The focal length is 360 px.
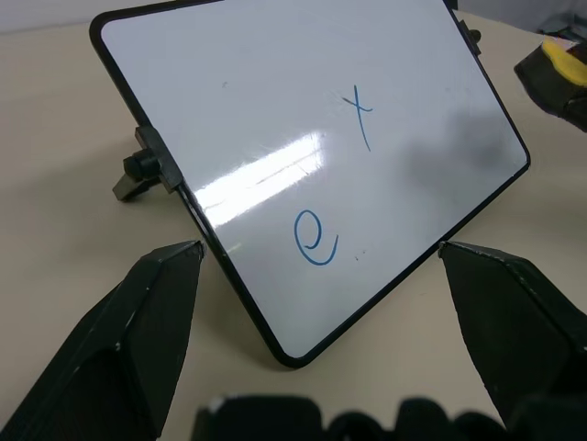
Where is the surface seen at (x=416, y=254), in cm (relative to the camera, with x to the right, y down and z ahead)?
(7.7, 2.0, 22.5)

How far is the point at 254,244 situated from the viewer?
0.589ft

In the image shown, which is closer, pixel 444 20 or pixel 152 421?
pixel 152 421

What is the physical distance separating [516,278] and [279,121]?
0.510 feet

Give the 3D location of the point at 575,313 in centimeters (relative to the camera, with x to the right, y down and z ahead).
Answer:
(5.1, 1.6, 6.4)

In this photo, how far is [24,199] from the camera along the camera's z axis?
0.792 feet

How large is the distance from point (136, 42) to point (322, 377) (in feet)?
0.62

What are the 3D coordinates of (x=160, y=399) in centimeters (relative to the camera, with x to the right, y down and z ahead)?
(-2.6, 3.5, 7.1)

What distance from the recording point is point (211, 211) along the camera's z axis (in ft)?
0.57

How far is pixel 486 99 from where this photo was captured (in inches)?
11.82

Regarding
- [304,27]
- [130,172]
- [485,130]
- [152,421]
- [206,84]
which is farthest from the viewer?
[485,130]

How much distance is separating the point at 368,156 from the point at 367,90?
0.05 metres

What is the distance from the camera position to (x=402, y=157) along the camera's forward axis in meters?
0.24

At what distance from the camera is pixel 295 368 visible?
0.582ft

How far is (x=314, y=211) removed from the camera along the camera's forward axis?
7.83 inches

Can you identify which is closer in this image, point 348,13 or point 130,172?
point 130,172

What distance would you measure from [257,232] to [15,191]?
188mm

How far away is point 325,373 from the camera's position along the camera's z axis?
178 millimetres

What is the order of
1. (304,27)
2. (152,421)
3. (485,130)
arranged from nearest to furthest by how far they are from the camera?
(152,421)
(304,27)
(485,130)

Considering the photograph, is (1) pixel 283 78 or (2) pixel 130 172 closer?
(2) pixel 130 172

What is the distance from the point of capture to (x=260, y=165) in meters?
0.19

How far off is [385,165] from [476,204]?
0.09 metres

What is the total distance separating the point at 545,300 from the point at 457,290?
0.03 meters
